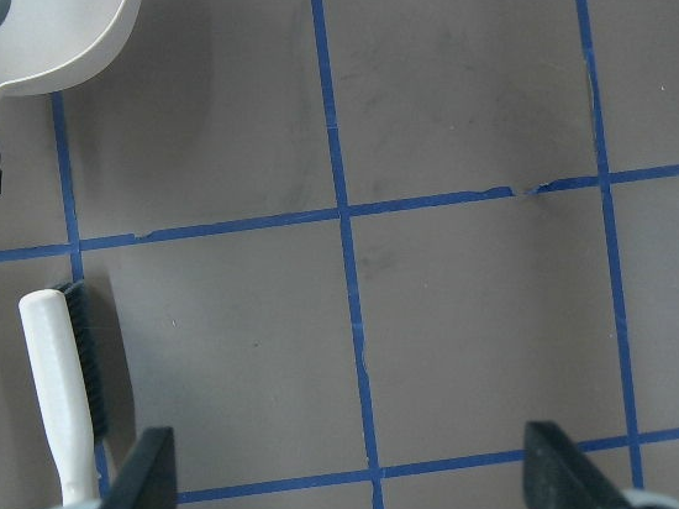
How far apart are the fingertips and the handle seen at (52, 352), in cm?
37.4 cm
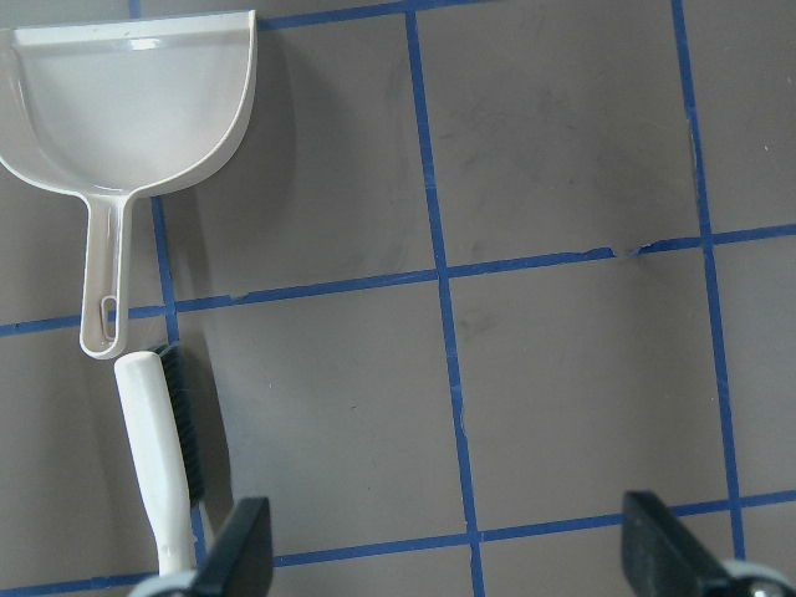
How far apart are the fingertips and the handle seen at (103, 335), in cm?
39.3 cm
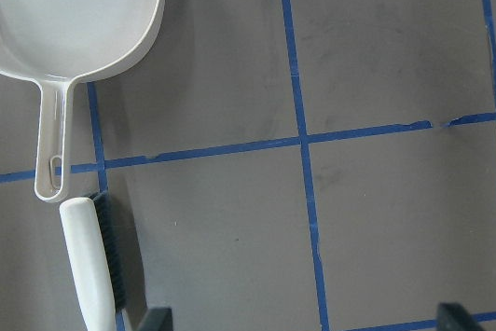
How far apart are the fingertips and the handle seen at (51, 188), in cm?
39.6 cm
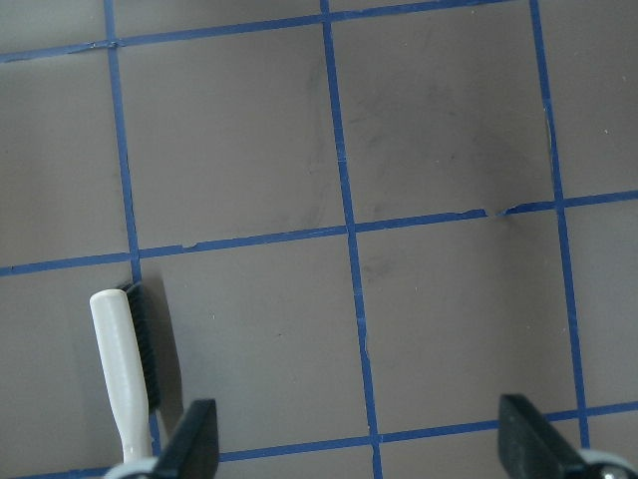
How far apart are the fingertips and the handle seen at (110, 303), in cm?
37.9 cm
